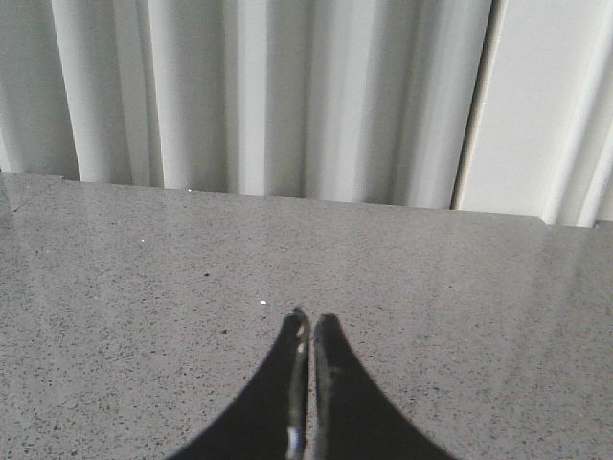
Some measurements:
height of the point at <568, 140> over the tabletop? 11.3cm.
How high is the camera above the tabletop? 27.3cm.
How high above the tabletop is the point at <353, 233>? 0.0cm.
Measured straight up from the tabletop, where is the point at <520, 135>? 11.2cm.
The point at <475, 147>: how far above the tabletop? 9.1cm.
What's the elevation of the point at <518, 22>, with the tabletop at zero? 24.3cm.
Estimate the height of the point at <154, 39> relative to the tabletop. 19.7cm.
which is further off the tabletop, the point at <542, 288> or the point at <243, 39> The point at <243, 39>.
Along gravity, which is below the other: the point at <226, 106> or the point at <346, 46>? The point at <226, 106>.
